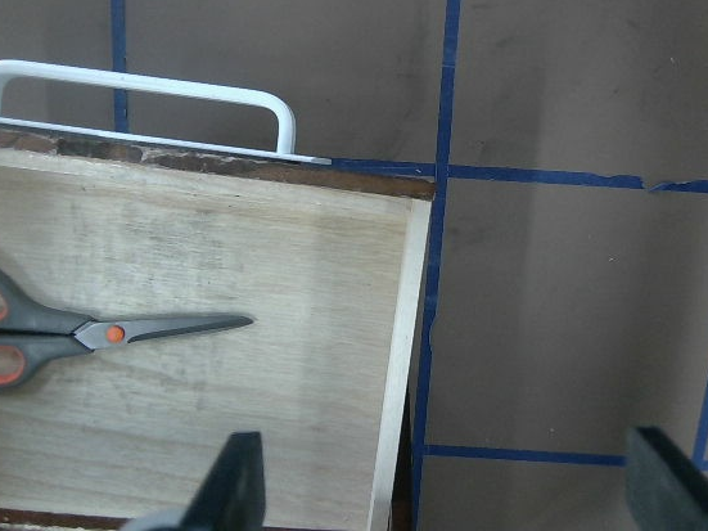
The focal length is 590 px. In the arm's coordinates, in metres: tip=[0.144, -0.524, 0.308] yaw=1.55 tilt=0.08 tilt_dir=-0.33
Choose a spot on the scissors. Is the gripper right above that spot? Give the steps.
Scissors: pixel (26, 334)
Going straight down, the gripper lands at: (421, 233)
Error right in the picture ≈ -0.229 m
Error up in the picture ≈ -0.032 m
Picture right, in the arm's axes = (cos(yaw), sin(yaw)) = (cos(1.55), sin(1.55)) = (0.021, 1.000)
Picture up, in the arm's axes = (-sin(yaw), cos(yaw)) = (-1.000, 0.021)
Move = error right · picture right + error up · picture up = -0.229 · (0.021, 1.000) + (-0.032) · (-1.000, 0.021) = (0.027, -0.230) m
Goal = tip + move = (0.144, -0.524) + (0.027, -0.230) = (0.171, -0.754) m
Length of the move = √(0.027² + (-0.230)²) = 0.232 m
Lined up (within 0.02 m)? 0.232 ≥ 0.02, so no
